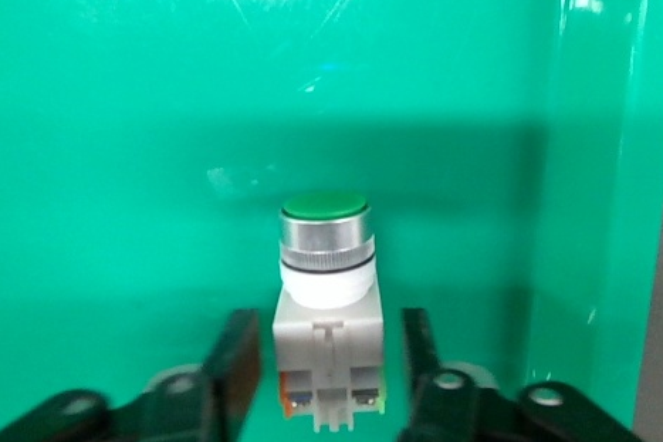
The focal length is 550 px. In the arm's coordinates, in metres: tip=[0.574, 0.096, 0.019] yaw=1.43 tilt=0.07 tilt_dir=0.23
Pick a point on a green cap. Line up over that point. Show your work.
Green cap: pixel (325, 206)
Where the gripper would land: (330, 363)
Error right in the image ≈ 0.000 m
Error up in the image ≈ 0.048 m
Image right, in the arm's axes = (cos(yaw), sin(yaw)) = (cos(1.43), sin(1.43)) = (0.140, 0.990)
Image up, in the arm's axes = (-sin(yaw), cos(yaw)) = (-0.990, 0.140)
Move = error right × image right + error up × image up = 0.000 × (0.140, 0.990) + 0.048 × (-0.990, 0.140) = (-0.048, 0.007) m
Target = tip + move = (0.574, 0.096) + (-0.048, 0.007) = (0.526, 0.103) m
Distance to move = √((-0.048)² + 0.007²) = 0.049 m
Lined up before the move (within 0.02 m)? 0.049 ≥ 0.02, so no
